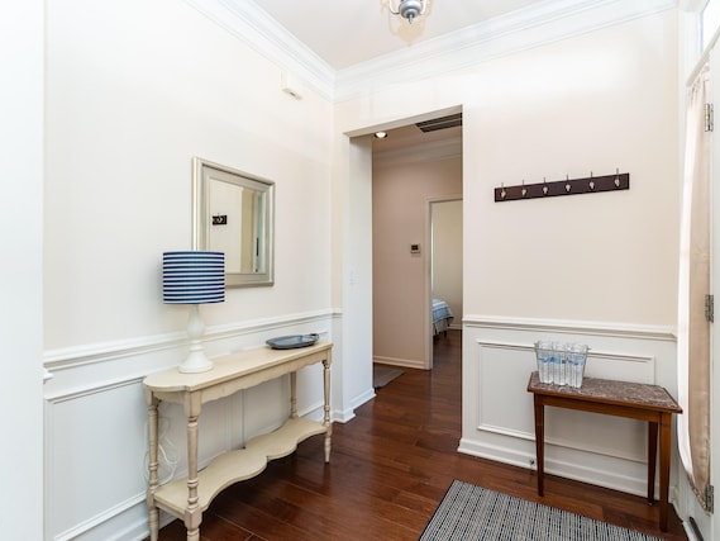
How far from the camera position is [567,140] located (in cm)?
226

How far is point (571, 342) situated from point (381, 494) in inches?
57.6

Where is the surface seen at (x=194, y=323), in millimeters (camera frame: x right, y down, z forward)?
(-825, 264, 1790)

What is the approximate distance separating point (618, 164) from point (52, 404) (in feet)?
10.1

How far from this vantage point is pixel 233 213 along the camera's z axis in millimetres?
2243

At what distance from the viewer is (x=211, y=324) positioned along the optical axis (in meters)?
2.11

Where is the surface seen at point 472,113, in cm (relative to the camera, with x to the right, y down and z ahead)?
(80, -111, 256)

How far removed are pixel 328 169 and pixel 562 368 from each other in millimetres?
2312

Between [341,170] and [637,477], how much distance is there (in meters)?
2.92

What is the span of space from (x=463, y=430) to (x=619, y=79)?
244 centimetres

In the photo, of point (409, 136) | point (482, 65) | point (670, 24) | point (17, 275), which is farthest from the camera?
point (409, 136)

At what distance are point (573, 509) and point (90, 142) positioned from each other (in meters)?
3.00

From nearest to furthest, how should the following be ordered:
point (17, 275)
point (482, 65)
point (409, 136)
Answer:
point (17, 275) < point (482, 65) < point (409, 136)

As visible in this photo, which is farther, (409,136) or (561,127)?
(409,136)

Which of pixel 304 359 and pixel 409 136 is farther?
pixel 409 136

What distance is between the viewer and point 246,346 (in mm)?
2333

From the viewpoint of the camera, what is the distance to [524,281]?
2383 mm

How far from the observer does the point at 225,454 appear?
6.79 ft

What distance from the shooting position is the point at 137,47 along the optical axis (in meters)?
1.76

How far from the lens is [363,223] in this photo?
3.42 m

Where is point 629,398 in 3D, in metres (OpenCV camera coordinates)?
(1.39, 0.66, 1.86)

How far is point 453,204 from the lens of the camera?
26.0ft

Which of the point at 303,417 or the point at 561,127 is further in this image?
the point at 303,417
